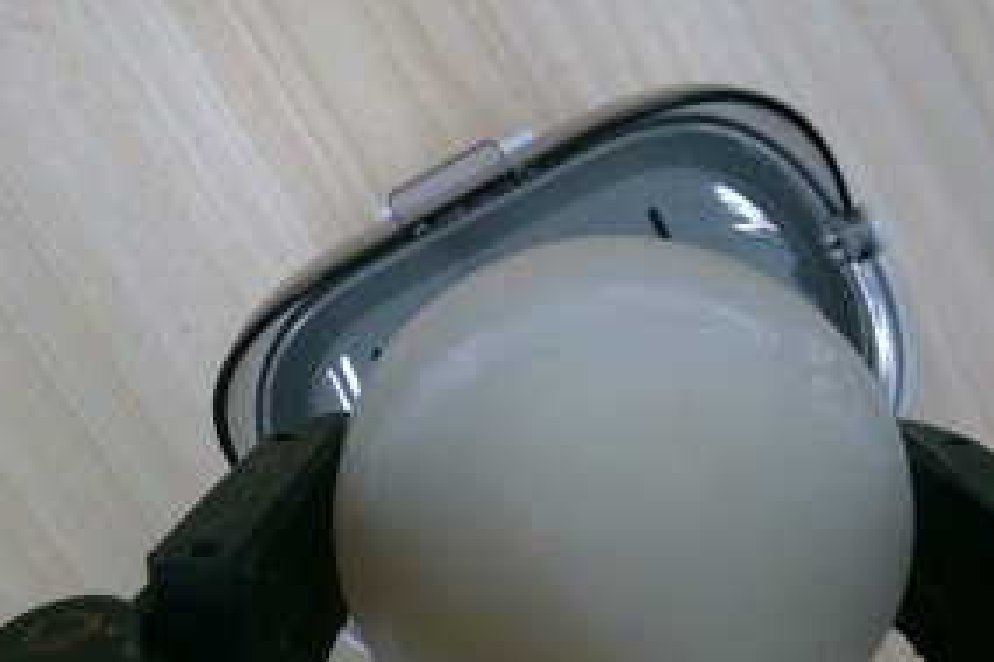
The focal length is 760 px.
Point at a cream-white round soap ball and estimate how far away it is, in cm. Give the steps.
Position in the image: (624, 488)
Opposite edges: (337, 514), (911, 514)
Span in the image = 911 - 337 = 574 px
True span ≈ 6.2 cm
Depth = focal length × true span / span in the image = 760 × 6.2 / 574 = 8.2 cm
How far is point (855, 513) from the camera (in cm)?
7.9
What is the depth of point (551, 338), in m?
0.074
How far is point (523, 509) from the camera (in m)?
0.077
